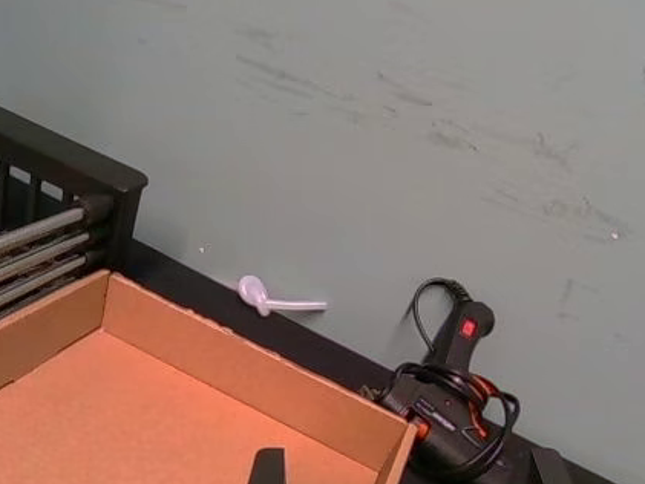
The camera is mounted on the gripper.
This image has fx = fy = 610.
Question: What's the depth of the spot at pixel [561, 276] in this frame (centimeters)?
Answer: 36.8 cm

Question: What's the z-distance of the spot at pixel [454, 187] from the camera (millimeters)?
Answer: 381 mm

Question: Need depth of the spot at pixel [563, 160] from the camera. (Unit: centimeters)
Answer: 35.0 cm

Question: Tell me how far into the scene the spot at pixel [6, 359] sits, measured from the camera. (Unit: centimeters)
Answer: 30.7 cm

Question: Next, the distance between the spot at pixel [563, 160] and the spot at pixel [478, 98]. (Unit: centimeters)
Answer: 6.2 cm

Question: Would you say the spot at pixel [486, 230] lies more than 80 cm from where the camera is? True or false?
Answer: false

